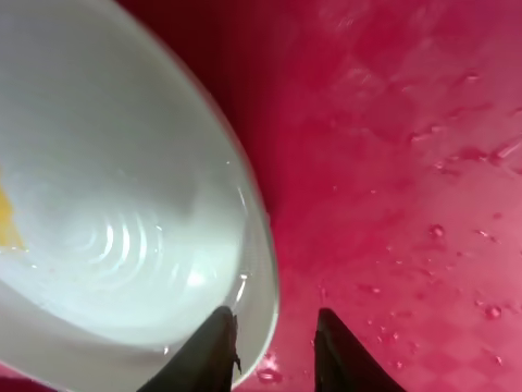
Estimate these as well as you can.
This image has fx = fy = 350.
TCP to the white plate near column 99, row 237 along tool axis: 46 millimetres.
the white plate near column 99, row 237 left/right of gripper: Left.
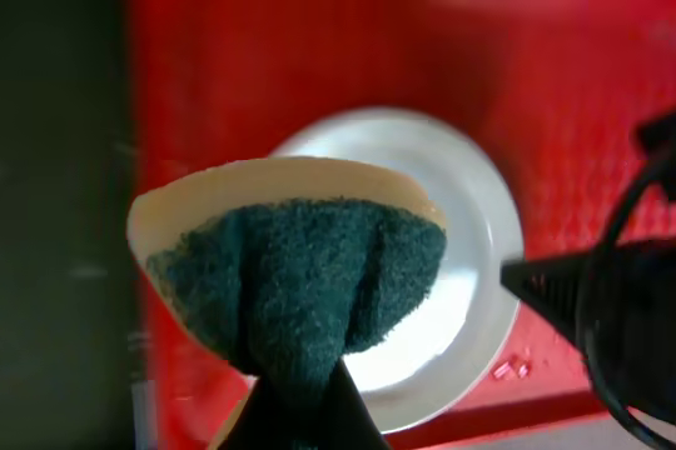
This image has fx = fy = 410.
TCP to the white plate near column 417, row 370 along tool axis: 123 millimetres.
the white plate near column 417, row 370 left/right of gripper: Right.
